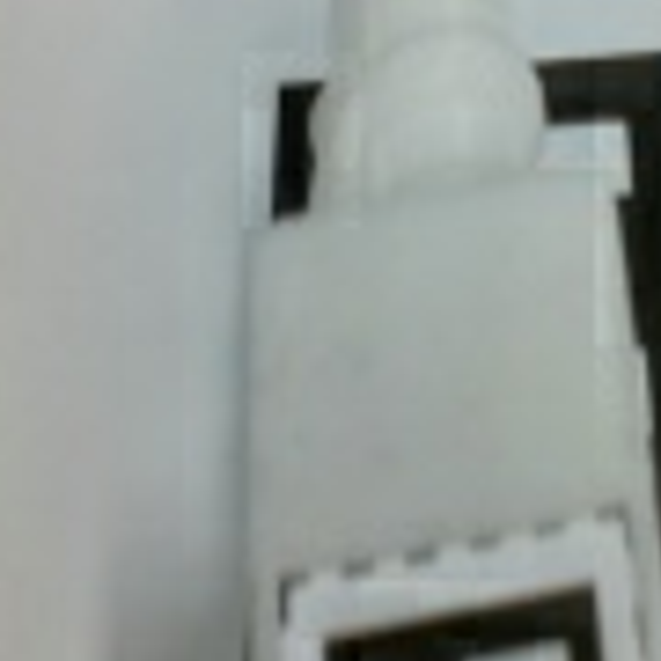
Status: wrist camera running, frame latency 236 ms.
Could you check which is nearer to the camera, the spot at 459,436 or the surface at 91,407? The spot at 459,436
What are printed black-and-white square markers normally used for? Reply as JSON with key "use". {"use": "helping a camera track position"}
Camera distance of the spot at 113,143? 14.2 cm
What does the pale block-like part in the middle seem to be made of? Probably plastic
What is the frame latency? 236 ms
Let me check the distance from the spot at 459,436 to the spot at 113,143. 6.8 cm
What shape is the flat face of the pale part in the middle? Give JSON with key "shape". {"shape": "roughly rectangular"}
